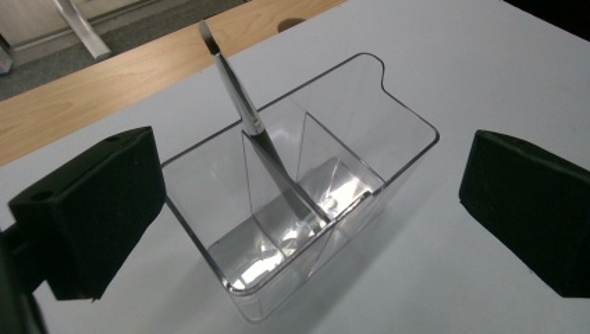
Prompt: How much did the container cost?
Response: The photo doesn't show its price, so I can't tell.

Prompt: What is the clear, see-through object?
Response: It is a plastic container with divided compartments.

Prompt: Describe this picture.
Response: A clear plastic organizer with a slim brush standing in it sits on a pale surface between two black gripper fingers, with a wooden strip behind.

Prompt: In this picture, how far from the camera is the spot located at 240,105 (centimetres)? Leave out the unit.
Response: 12.0

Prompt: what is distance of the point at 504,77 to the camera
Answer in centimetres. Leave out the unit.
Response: 32.3

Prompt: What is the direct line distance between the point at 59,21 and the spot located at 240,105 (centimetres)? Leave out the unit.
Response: 165.5

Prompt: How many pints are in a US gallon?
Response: There are 8 pints in a US gallon.

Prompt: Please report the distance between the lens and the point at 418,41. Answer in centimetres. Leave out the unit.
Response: 34.7

